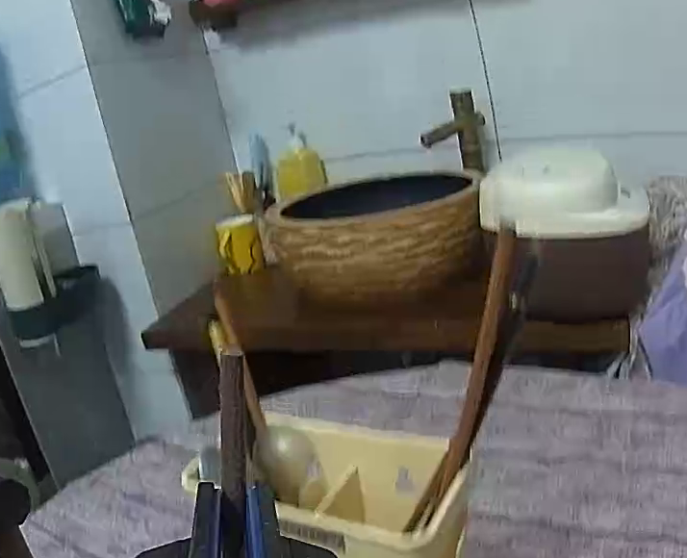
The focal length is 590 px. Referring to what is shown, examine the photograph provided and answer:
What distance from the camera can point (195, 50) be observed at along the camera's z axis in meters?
1.208

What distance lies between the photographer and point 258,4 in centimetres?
112.6

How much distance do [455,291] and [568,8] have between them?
2.014 feet

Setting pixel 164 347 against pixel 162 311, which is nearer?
pixel 164 347

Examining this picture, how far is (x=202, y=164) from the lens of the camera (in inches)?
47.62

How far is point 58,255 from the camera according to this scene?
1014 mm

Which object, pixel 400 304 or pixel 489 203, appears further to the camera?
pixel 400 304

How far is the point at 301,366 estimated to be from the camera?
109.1 cm

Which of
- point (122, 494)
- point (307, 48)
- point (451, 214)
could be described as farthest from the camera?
point (307, 48)

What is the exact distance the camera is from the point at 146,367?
110.4cm

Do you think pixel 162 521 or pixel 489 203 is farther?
pixel 489 203

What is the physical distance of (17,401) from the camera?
0.903 metres

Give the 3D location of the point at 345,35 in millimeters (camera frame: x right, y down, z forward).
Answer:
(21, -503, 1154)

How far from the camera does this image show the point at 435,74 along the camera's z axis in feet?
3.710

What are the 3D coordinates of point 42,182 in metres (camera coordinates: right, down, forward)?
(-0.565, -0.199, 1.023)

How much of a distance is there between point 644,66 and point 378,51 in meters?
0.533

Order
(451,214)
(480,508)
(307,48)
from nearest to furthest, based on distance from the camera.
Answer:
(480,508) → (451,214) → (307,48)

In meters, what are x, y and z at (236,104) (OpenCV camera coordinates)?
(-0.229, -0.397, 1.281)

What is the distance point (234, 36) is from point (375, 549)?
120.9cm

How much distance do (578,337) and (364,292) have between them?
32.2 cm

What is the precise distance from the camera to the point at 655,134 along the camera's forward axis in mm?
1024

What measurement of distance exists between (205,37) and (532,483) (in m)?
1.157

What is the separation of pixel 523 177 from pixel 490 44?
19.19 inches
